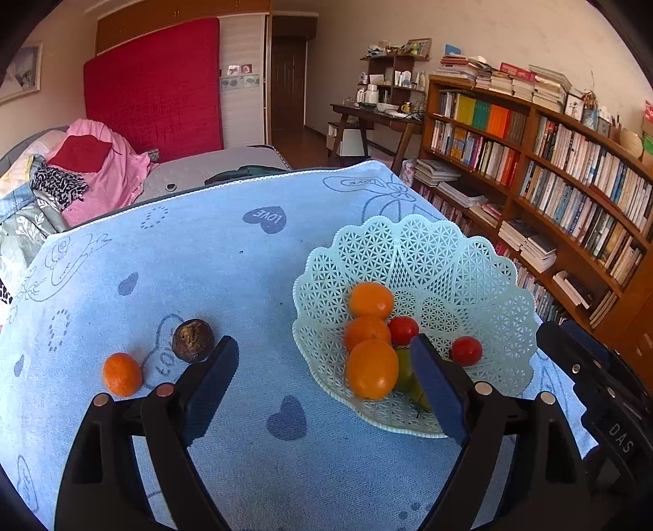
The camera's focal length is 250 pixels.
**Question:** Find the blue towel. Give the pixel, then the depth in mm.
**Answer:** <245, 266>, 282 mm

**Question:** Which of the spot at <236, 318> and the spot at <277, 433> is at the front, depth-wise? Answer in a sentence.
**Answer:** The spot at <236, 318> and the spot at <277, 433> differ in depth, and the closer of them is the spot at <277, 433>.

**Question:** What distance separates the dark wrinkled fruit located at <193, 340> from the spot at <498, 139> (mm)? Answer in a sentence.
**Answer:** The Euclidean distance from the dark wrinkled fruit located at <193, 340> to the spot at <498, 139> measures 1548 mm.

**Question:** Find a green fruit. Give the pixel, then the depth in mm.
**Answer:** <404, 368>, 168 mm

**Question:** How far away does the mint lattice basket located at <449, 266> sit from the point where this was shot (mm)? Answer in a sentence.
**Answer:** The z-distance from the camera to the mint lattice basket located at <449, 266> is 250 mm.

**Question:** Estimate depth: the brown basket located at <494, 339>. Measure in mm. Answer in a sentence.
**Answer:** I can't see the brown basket here.

